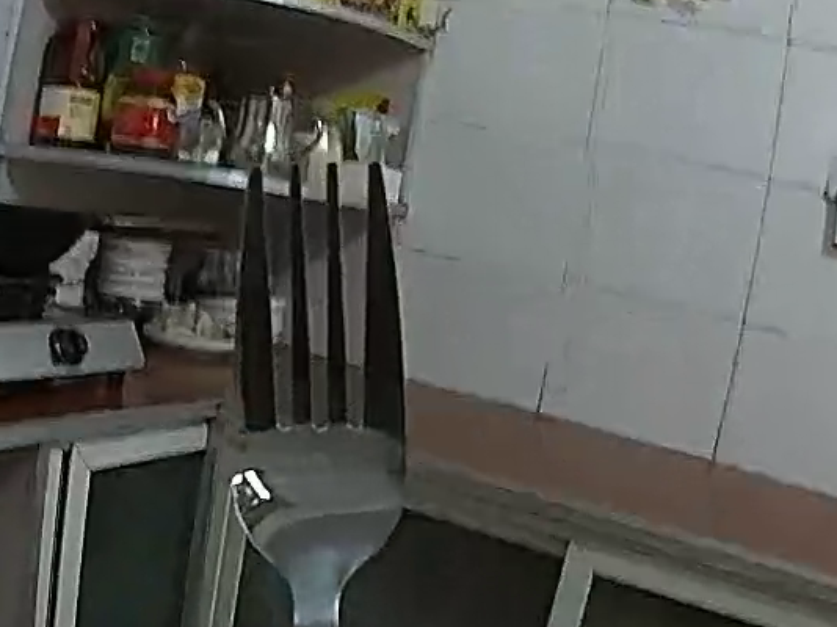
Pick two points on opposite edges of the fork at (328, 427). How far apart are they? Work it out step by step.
Actual span ≈ 2.3 cm
Edge pixels: (242, 427), (405, 427)
Span in pixels = 405 - 242 = 163 px
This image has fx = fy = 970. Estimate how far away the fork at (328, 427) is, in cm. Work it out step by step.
Depth = focal length * actual span / span in pixels = 970 * 2.3 / 163 = 13.7 cm
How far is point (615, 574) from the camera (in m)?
1.077
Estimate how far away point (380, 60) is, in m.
1.741
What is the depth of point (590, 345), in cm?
163.9
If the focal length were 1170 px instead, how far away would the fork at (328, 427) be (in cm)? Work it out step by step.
Depth = focal length * actual span / span in pixels = 1170 * 2.3 / 163 = 16.5 cm
